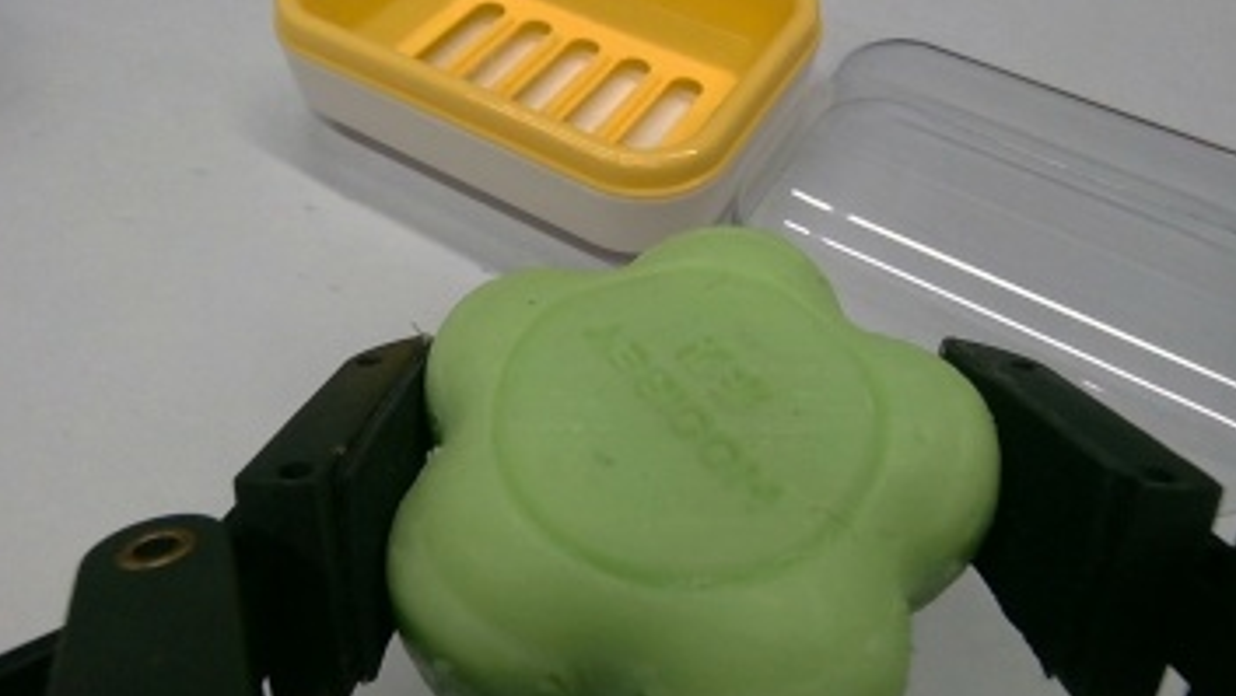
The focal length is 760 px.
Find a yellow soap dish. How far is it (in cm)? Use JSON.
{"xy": [575, 71], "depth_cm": 22.6}
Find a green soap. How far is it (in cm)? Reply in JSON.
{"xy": [698, 501], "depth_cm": 6.7}
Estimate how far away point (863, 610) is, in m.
0.063
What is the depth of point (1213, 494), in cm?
6.5
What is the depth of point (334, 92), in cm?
19.8
